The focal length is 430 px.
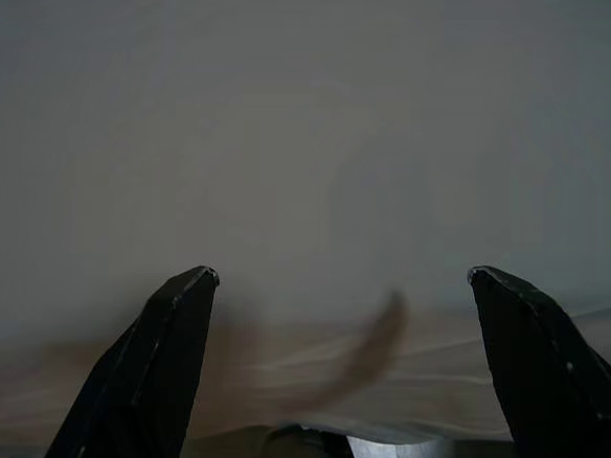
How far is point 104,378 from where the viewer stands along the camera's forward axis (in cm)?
7.1

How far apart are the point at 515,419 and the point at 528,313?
2.3cm

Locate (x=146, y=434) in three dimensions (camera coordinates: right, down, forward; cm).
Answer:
(-2.6, 3.4, 7.0)

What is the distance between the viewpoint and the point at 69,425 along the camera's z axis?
0.214ft

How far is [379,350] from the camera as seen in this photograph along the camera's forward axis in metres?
0.161

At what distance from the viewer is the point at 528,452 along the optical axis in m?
0.077

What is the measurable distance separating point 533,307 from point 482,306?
24 millimetres

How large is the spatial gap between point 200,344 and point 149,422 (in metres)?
0.033

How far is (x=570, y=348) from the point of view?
0.231 ft

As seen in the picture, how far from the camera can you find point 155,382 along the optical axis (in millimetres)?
72

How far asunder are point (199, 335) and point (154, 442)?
0.099 feet

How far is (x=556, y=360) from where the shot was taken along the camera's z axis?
2.78 inches

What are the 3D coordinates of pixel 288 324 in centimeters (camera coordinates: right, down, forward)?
(-0.6, 3.5, 15.5)

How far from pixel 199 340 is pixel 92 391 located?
3.3 centimetres

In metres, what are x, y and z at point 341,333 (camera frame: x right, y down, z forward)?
(0.013, 0.039, 0.158)

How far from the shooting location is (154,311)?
82mm

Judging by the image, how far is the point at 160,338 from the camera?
75 millimetres

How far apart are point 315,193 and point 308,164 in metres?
0.012
